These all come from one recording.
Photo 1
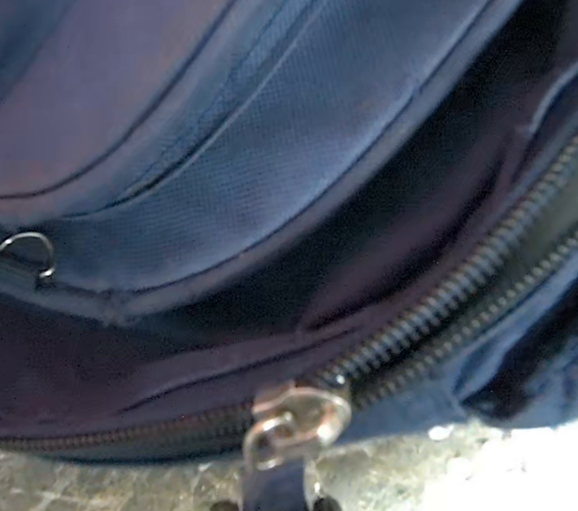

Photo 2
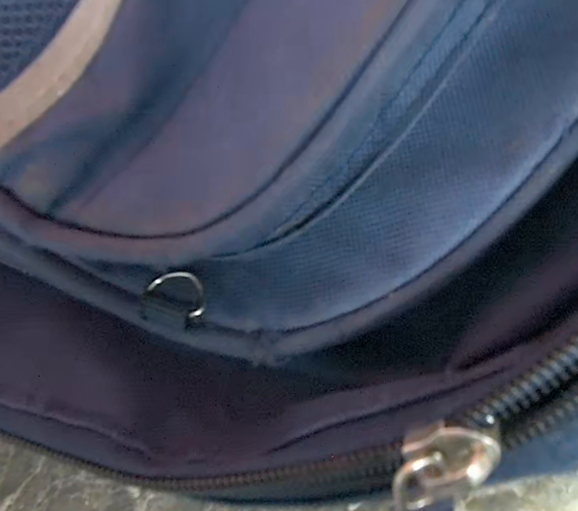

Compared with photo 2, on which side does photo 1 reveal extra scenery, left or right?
Right.
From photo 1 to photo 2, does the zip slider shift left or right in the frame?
Right.
